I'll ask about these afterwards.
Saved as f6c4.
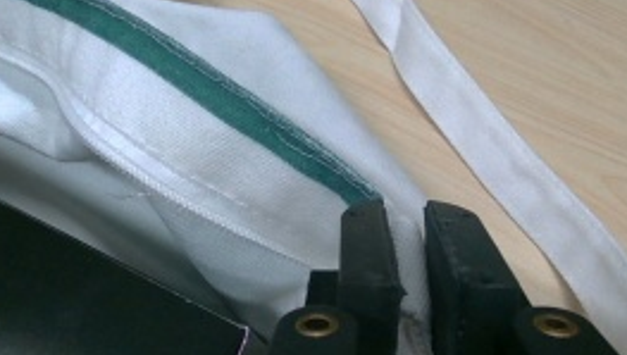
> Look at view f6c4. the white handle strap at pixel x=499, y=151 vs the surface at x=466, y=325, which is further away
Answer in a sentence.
Of the pair the white handle strap at pixel x=499, y=151 and the surface at x=466, y=325, the one farther out is the white handle strap at pixel x=499, y=151.
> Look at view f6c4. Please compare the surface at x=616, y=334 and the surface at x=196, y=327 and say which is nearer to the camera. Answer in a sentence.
For the surface at x=616, y=334 versus the surface at x=196, y=327, closer to the camera is the surface at x=196, y=327.
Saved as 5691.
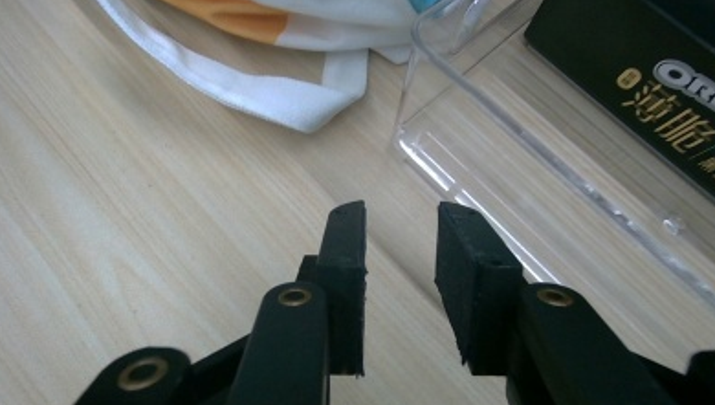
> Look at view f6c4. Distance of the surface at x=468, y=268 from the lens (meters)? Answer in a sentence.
The photo places the surface at x=468, y=268 at a depth of 0.078 metres.
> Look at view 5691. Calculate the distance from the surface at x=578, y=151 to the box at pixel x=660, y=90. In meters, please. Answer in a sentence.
Taking depth into account, the surface at x=578, y=151 and the box at pixel x=660, y=90 are 0.043 metres apart.
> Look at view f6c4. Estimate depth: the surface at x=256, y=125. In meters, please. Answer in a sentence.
The distance between the camera and the surface at x=256, y=125 comes out to 0.104 metres.
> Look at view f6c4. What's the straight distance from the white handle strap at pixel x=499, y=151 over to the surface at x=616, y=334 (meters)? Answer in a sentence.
The 3D distance between the white handle strap at pixel x=499, y=151 and the surface at x=616, y=334 comes to 0.082 metres.
